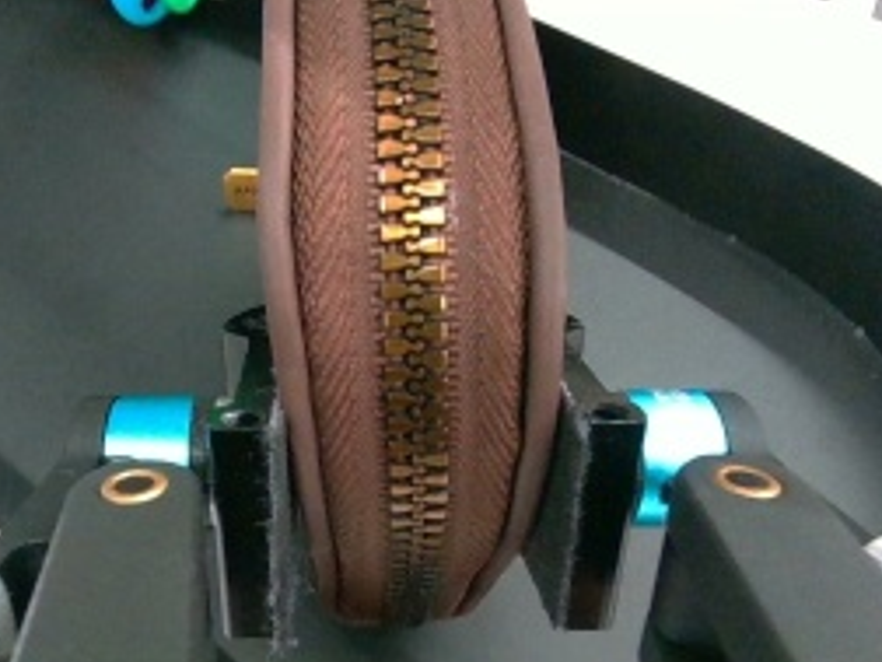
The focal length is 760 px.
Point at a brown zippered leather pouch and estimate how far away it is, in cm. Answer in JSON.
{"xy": [411, 183], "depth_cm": 7.8}
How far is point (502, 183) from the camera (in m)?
0.08
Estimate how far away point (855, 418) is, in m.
0.15
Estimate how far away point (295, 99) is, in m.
0.08
